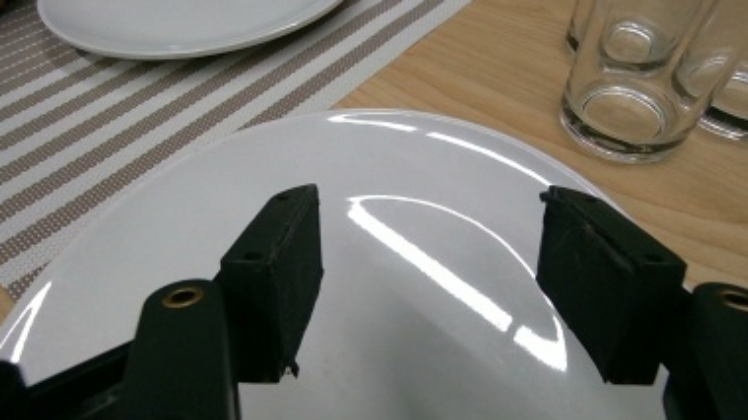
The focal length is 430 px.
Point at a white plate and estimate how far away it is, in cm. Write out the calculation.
Position in the image: (126, 10)
Opposite edges: (40, 12), (325, 12)
Span in the image = 325 - 40 = 285 px
True span ≈ 16.6 cm
Depth = focal length · true span / span in the image = 430 · 16.6 / 285 = 25.0 cm
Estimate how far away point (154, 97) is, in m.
0.226
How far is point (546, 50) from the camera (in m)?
0.249
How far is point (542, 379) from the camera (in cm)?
13.0
